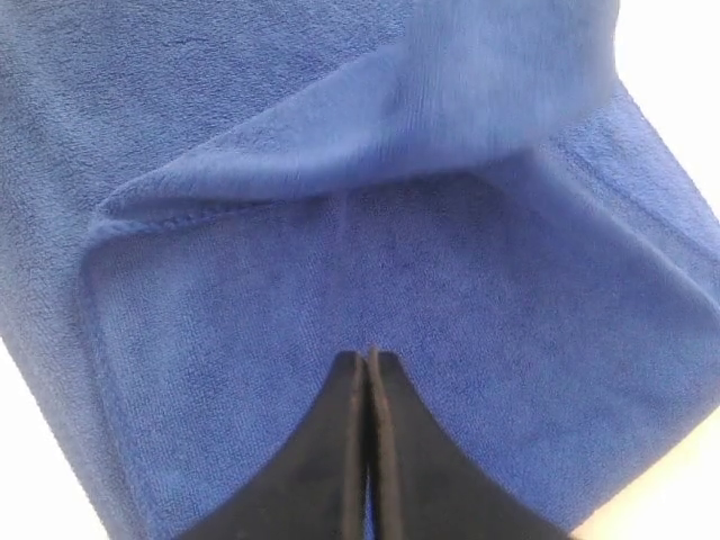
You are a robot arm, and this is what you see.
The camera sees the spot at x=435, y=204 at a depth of 230 mm.
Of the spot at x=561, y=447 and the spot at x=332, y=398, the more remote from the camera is the spot at x=561, y=447.
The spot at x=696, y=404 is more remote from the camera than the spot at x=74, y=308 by 36 mm.
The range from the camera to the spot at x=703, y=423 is 234 mm.
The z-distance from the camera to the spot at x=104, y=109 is 208 mm.
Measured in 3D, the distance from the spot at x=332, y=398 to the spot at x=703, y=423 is 210 mm.
